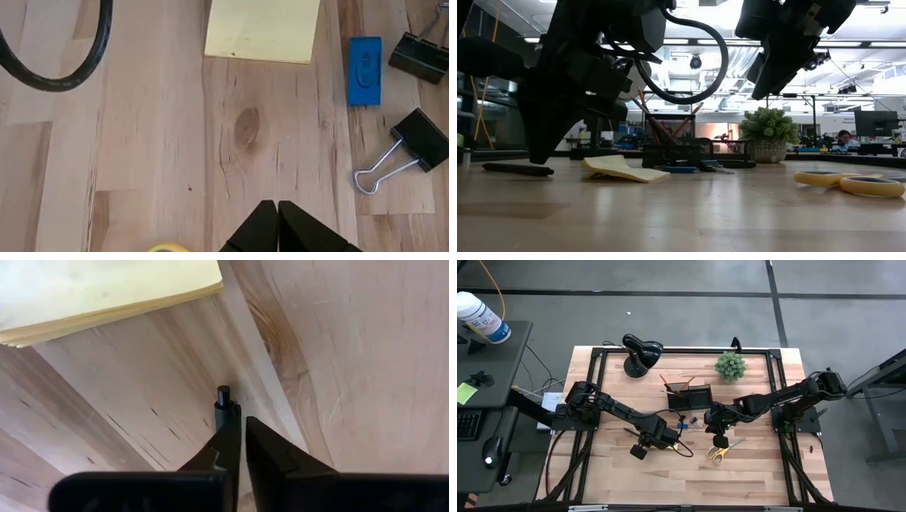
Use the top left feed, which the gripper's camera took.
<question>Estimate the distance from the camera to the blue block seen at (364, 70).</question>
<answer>21.0 centimetres</answer>
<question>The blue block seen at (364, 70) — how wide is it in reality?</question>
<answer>1.9 centimetres</answer>
